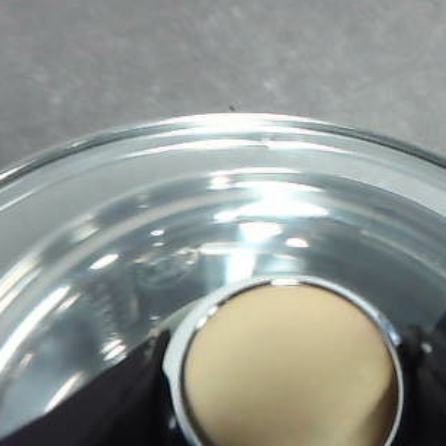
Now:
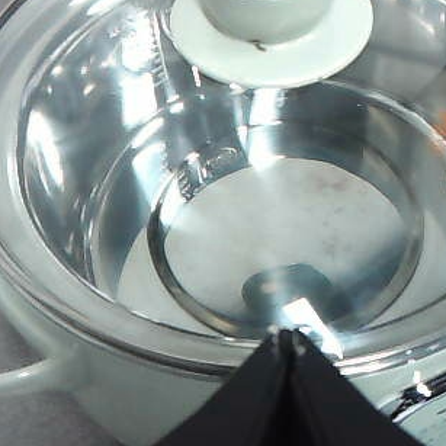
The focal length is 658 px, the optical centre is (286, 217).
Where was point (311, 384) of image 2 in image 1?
on the gripper
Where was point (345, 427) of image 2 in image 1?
on the gripper
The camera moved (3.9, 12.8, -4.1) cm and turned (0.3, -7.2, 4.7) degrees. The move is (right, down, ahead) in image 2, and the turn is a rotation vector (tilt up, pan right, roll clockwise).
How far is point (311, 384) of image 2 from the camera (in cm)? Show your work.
Match in image 1: it moves with the camera, so can't triangulate
Estimated depth: about 10.4 cm
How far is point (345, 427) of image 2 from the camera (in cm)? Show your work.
Match in image 1: it moves with the camera, so can't triangulate
Estimated depth: about 9.0 cm
